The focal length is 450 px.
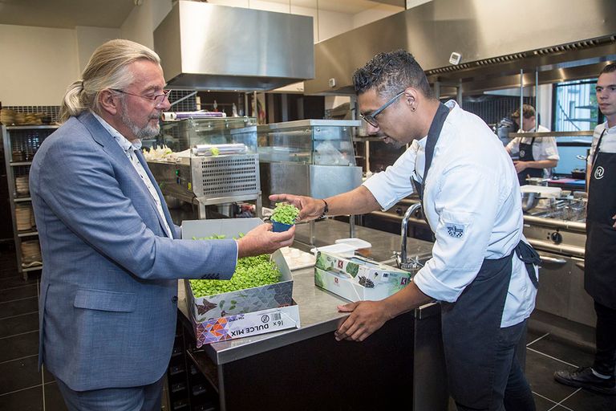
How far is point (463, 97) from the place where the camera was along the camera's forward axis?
4.91 metres

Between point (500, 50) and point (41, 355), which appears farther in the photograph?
point (500, 50)

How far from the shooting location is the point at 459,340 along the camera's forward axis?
158 centimetres

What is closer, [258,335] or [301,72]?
[258,335]

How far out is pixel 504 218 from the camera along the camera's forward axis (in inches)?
59.4

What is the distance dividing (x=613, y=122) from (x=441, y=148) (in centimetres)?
194

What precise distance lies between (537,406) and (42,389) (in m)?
3.27

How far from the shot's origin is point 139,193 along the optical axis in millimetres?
1379

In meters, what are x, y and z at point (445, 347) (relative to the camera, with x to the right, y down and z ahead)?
(0.50, 0.52, 1.64)

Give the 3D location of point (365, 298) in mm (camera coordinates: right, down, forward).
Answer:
(221, 357, 1725)

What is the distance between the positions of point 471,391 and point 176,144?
2988 millimetres

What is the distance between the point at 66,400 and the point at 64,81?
7043 millimetres

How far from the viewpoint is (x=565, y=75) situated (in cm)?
394

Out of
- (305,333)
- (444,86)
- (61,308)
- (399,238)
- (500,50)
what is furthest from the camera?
(444,86)

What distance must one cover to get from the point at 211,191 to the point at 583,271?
269 cm

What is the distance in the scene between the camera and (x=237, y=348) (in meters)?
1.44

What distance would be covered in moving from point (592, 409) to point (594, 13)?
95.9 inches

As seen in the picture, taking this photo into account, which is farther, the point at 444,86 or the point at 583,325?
the point at 444,86

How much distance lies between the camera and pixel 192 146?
3191mm

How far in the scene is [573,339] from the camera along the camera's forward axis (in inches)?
133

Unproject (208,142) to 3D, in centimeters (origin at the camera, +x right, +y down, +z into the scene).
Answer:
(-73, -47, 332)

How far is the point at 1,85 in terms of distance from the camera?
6828mm

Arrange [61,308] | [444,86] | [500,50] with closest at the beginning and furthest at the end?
[61,308] → [500,50] → [444,86]
